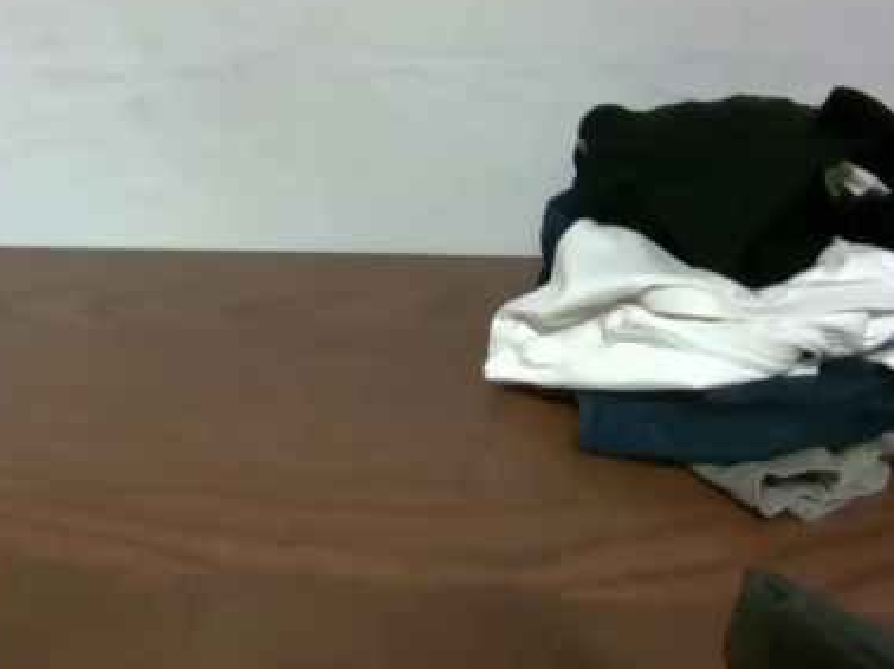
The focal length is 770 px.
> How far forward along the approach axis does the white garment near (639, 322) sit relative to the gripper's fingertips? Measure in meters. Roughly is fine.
0.28 m
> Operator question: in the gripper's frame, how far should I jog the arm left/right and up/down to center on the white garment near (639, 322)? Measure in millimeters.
Right: 145 mm; down: 74 mm
